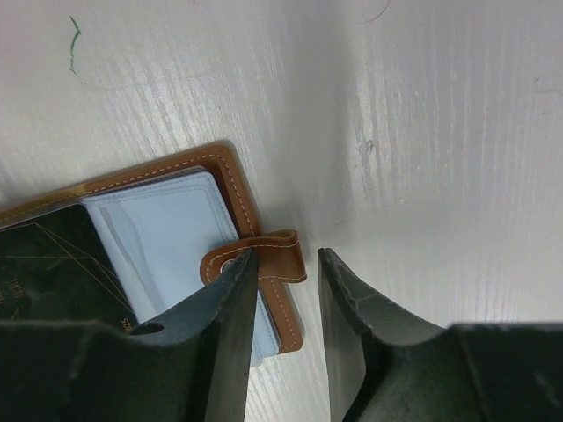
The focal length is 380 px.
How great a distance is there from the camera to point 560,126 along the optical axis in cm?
13.1

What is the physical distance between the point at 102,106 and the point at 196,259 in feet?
0.217

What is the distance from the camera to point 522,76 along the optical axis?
12.5 cm

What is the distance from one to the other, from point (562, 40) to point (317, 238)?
107 millimetres

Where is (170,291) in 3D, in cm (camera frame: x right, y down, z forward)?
(-4.7, 3.4, 16.0)

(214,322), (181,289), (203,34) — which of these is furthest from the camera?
(181,289)

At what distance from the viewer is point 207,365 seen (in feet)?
0.214

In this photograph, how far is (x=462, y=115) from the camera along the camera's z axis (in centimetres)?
13.1

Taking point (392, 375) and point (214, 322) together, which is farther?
point (214, 322)

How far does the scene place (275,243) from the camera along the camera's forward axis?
15.0cm

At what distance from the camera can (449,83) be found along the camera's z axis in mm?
127

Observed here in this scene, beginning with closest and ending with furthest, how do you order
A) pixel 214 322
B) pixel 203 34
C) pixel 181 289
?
1. pixel 214 322
2. pixel 203 34
3. pixel 181 289

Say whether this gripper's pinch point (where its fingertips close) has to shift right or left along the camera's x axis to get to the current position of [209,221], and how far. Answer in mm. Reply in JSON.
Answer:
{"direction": "left", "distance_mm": 30}

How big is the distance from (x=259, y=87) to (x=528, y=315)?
157mm

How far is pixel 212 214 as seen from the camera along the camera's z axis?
0.148 m

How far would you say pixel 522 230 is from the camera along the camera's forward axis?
0.494ft

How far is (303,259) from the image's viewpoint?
6.32 inches

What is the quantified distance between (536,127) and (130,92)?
0.468ft

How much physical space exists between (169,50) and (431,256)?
127 mm

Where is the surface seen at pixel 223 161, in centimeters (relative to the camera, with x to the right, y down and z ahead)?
(-2.1, -1.8, 14.1)

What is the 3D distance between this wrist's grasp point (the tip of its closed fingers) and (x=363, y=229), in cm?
3.3

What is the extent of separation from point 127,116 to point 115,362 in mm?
114

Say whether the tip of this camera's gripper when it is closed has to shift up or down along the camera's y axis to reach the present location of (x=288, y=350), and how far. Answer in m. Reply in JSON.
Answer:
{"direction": "down", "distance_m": 0.049}

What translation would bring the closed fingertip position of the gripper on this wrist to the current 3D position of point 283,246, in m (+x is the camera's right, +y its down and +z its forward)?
(-0.001, -0.003, 0.000)

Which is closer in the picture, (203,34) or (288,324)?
(203,34)

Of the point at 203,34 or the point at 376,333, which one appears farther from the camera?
the point at 203,34

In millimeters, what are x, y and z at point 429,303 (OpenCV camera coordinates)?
(67, 42, 169)
